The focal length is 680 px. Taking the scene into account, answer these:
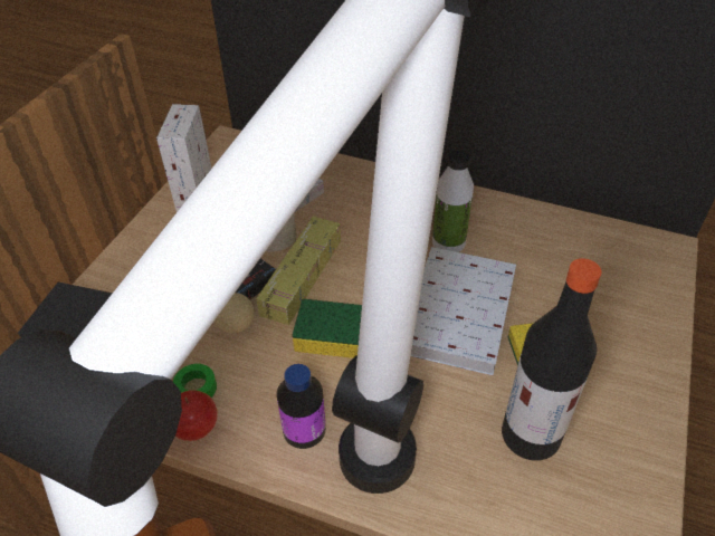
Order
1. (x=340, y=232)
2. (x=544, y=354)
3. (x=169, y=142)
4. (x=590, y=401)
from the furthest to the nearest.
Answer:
1. (x=340, y=232)
2. (x=169, y=142)
3. (x=590, y=401)
4. (x=544, y=354)

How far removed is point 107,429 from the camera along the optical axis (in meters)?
0.34

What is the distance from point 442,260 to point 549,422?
0.34m

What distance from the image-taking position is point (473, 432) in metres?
0.86

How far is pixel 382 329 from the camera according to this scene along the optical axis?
2.124ft

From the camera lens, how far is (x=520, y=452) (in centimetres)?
83.2

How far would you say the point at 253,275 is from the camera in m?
1.03

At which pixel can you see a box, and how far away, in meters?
[298,270], 1.008 meters

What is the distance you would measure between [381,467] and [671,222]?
71.5 centimetres

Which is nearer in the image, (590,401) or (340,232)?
(590,401)

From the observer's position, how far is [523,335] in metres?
0.94

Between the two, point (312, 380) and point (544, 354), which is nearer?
point (544, 354)

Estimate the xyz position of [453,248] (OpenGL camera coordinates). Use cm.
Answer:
(15.2, 3.1, -107.7)

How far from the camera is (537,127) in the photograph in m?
1.14

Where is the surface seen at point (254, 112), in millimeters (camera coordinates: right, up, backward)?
(-202, 307, -1358)

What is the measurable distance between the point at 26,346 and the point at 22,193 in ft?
2.85

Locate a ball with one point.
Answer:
(236, 314)

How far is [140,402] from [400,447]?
50.3cm

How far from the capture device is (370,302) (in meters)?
0.64

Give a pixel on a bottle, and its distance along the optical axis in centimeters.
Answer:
[453, 204], 101.2 centimeters
